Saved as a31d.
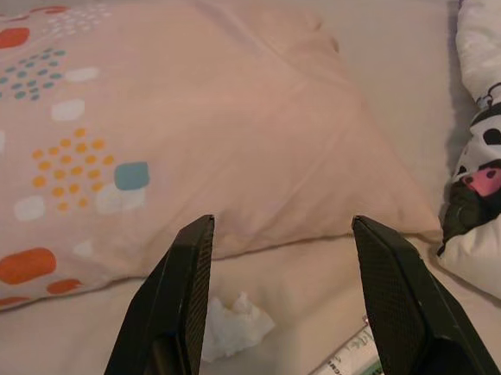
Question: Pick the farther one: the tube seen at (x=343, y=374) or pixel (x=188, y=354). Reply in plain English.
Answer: When the tube seen at (x=343, y=374) and pixel (x=188, y=354) are compared by camera distance, the farther is the tube seen at (x=343, y=374).

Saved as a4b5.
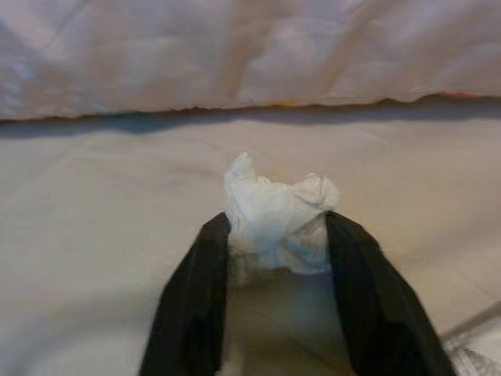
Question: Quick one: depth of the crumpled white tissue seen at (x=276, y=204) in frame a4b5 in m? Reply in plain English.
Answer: The z-distance from the camera to the crumpled white tissue seen at (x=276, y=204) in frame a4b5 is 0.094m.

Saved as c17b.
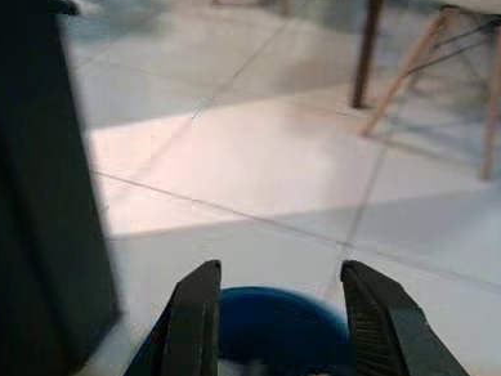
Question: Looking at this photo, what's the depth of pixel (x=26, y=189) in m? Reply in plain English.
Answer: The camera's distance to pixel (x=26, y=189) comes out to 0.633m.

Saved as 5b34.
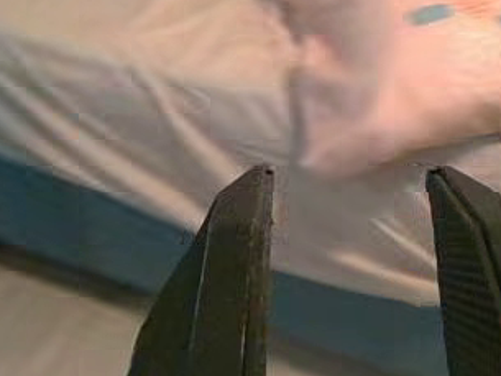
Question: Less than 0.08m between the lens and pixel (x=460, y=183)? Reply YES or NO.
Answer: NO

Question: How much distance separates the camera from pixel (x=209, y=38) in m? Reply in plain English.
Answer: The z-distance from the camera to pixel (x=209, y=38) is 0.754m.

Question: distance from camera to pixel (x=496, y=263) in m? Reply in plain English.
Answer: The camera's distance to pixel (x=496, y=263) comes out to 0.082m.

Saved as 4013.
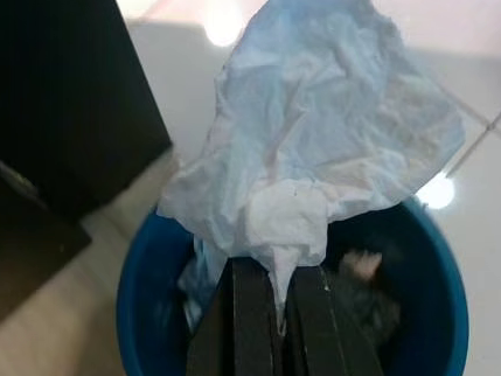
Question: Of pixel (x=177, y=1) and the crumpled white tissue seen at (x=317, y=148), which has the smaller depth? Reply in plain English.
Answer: Looking at pixel (x=177, y=1) and the crumpled white tissue seen at (x=317, y=148), what sits nearer the lens is the crumpled white tissue seen at (x=317, y=148).

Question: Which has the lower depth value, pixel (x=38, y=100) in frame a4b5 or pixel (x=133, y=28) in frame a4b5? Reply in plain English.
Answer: Between pixel (x=38, y=100) in frame a4b5 and pixel (x=133, y=28) in frame a4b5, the lens is nearest to pixel (x=133, y=28) in frame a4b5.

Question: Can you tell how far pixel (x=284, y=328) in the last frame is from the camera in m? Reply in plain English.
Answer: As far as I can tell, pixel (x=284, y=328) in the last frame is 0.080m from the camera.

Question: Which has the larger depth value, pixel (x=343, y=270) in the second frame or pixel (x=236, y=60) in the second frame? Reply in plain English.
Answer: Of pixel (x=343, y=270) in the second frame and pixel (x=236, y=60) in the second frame, the one farther from the camera is pixel (x=236, y=60) in the second frame.

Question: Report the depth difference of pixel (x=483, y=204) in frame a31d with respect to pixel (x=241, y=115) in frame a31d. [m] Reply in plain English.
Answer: Depth-wise, pixel (x=483, y=204) in frame a31d exceeds pixel (x=241, y=115) in frame a31d by 0.069m.

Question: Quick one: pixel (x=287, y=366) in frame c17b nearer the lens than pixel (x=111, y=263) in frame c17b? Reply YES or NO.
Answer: YES

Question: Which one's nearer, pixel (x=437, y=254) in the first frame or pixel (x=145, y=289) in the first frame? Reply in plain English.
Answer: In the depth comparison of pixel (x=437, y=254) in the first frame and pixel (x=145, y=289) in the first frame, the closer one is pixel (x=145, y=289) in the first frame.

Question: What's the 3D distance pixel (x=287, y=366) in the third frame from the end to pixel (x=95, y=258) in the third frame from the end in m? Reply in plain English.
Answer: In the real scene, pixel (x=287, y=366) in the third frame from the end and pixel (x=95, y=258) in the third frame from the end are separated by 0.350m, point to point.

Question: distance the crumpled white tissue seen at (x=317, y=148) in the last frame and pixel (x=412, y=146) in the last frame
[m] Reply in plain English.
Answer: A string stretched from the crumpled white tissue seen at (x=317, y=148) in the last frame to pixel (x=412, y=146) in the last frame would measure 0.023m.

